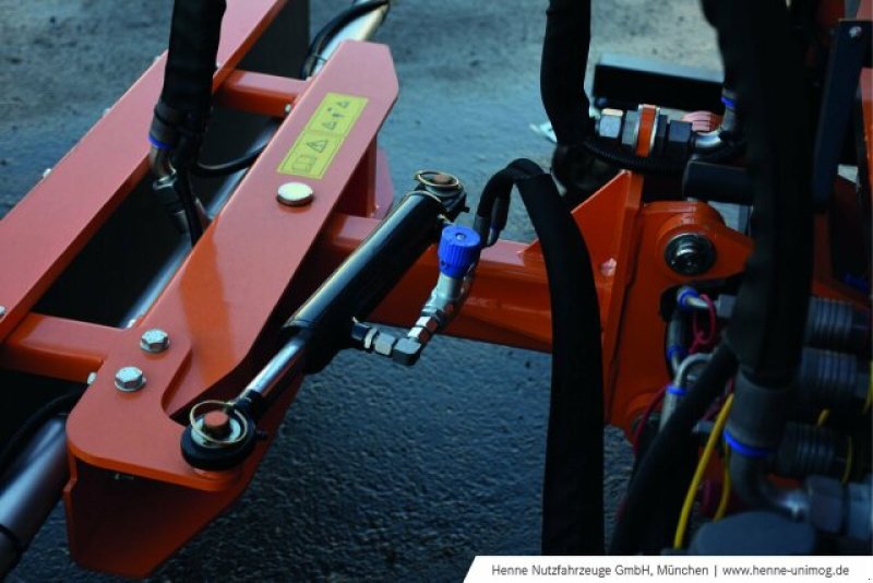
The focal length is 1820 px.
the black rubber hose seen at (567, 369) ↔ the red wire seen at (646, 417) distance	0.26 m
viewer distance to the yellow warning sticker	2.11 m
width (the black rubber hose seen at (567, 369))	0.04 m
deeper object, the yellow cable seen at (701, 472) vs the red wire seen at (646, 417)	the red wire
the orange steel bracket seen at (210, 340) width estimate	0.16 m
